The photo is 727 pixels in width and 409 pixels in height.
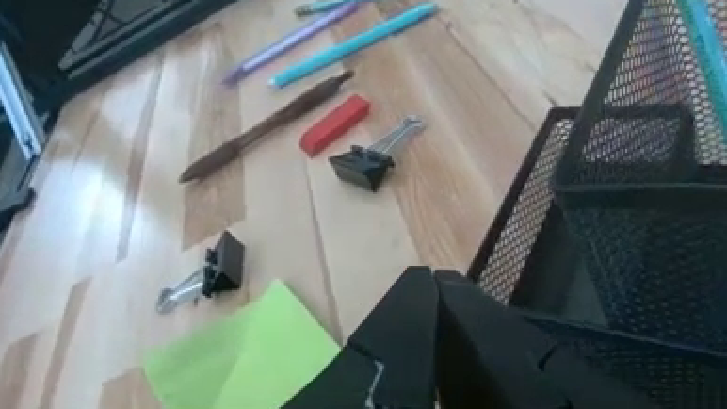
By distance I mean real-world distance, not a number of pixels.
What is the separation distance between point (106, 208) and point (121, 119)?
0.155m

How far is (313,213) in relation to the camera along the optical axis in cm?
33.8

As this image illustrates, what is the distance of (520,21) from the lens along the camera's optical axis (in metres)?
0.377

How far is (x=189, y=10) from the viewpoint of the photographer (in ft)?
2.286

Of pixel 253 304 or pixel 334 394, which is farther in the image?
pixel 253 304

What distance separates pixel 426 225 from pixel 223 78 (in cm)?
32.1

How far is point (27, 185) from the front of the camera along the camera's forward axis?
583mm

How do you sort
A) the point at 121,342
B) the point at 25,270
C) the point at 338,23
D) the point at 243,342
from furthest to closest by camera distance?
the point at 338,23, the point at 25,270, the point at 121,342, the point at 243,342

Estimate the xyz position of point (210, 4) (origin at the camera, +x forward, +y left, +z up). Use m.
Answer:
(0.696, 0.176, 0.229)

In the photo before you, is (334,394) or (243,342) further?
(243,342)

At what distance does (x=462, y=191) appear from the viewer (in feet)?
0.965

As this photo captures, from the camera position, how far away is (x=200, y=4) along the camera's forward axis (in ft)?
2.280

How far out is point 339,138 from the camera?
0.380m

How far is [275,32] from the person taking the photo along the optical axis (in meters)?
0.564

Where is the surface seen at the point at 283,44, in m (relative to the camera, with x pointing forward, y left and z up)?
(0.524, 0.069, 0.138)

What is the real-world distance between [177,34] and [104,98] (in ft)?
0.373

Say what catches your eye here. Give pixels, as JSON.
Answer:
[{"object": "black mesh organizer", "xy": [714, 238]}, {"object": "teal pen", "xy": [707, 51]}]

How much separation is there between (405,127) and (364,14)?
0.187m
